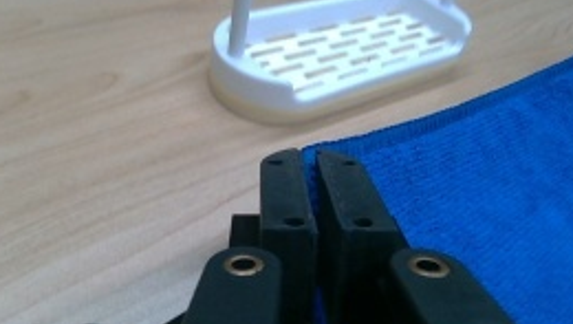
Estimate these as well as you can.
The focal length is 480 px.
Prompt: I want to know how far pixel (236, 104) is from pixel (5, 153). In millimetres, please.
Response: 102

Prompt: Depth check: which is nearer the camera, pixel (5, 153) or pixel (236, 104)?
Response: pixel (5, 153)

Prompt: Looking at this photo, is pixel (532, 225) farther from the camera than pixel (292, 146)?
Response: No

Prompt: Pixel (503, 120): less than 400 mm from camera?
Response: Yes

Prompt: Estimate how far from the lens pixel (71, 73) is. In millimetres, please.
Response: 231

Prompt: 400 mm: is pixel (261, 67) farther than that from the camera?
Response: No

